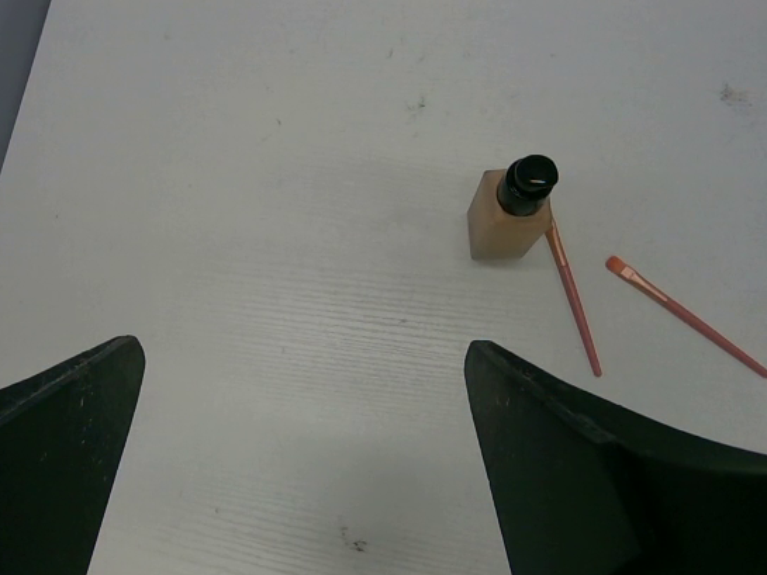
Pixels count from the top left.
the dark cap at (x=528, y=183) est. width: 0.8 inches
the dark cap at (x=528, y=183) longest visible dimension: 1.2 inches
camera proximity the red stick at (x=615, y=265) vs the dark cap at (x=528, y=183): The dark cap
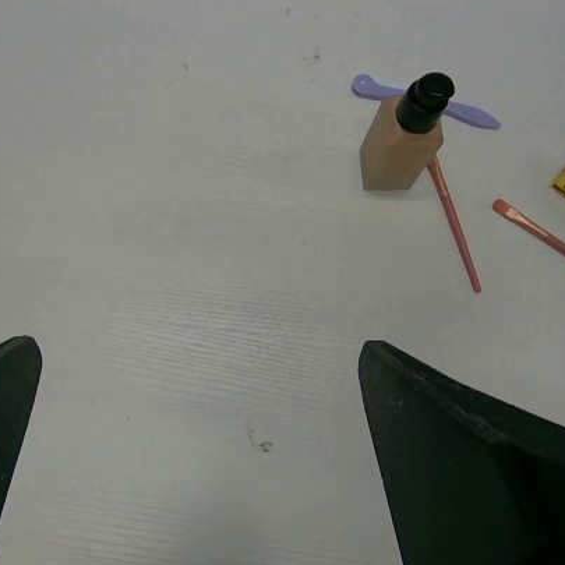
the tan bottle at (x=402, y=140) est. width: 1.5 inches
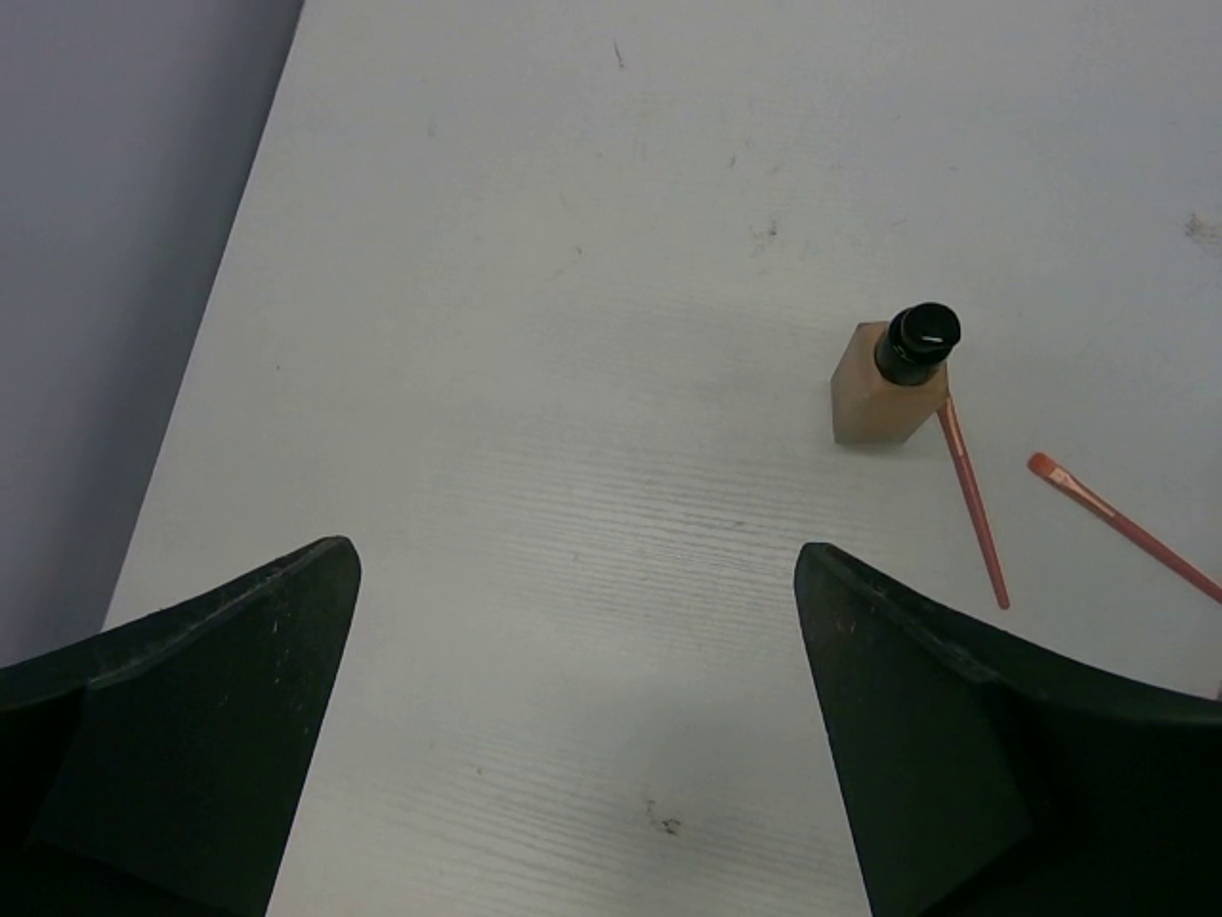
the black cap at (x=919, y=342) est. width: 1.2 inches
